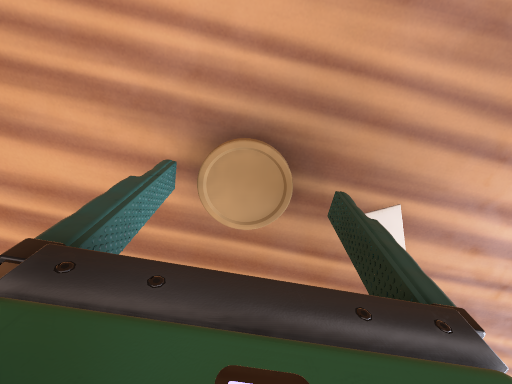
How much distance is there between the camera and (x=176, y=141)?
0.24 meters

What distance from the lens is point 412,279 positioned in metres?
0.11

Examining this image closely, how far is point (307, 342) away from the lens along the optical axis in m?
0.06

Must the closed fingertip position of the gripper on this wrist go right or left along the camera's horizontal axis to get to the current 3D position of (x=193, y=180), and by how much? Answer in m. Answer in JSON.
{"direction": "left", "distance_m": 0.061}

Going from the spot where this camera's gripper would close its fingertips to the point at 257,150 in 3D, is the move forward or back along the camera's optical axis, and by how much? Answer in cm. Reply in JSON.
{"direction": "back", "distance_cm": 2.3}

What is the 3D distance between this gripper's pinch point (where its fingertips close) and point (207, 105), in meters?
0.09

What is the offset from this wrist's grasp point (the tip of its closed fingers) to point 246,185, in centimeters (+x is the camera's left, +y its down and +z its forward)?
(0.7, -0.3, -1.1)

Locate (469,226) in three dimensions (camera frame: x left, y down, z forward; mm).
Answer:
(-225, 36, 268)

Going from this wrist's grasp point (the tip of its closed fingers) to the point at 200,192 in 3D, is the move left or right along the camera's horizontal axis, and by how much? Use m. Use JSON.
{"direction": "left", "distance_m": 0.042}

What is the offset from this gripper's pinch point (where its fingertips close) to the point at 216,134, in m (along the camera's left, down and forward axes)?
(0.036, -0.051, 0.027)

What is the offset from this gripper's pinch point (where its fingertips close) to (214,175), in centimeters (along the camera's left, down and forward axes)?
(3.1, -1.1, -1.4)

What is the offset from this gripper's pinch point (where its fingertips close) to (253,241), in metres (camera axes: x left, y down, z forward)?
(0.002, 0.056, 0.071)

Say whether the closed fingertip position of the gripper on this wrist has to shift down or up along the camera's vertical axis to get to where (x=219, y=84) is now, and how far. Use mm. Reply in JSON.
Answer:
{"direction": "up", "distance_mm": 91}

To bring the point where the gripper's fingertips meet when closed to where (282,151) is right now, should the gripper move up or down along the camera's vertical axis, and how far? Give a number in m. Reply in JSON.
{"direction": "up", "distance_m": 0.036}

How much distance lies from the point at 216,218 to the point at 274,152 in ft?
0.23

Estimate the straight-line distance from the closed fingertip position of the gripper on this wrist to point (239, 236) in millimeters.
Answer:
87

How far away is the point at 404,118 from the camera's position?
22.7 centimetres

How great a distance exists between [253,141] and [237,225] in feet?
0.23

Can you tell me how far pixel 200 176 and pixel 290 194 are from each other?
0.231ft

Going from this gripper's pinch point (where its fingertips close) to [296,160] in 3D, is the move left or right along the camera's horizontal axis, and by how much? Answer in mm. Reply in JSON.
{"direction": "right", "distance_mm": 40}
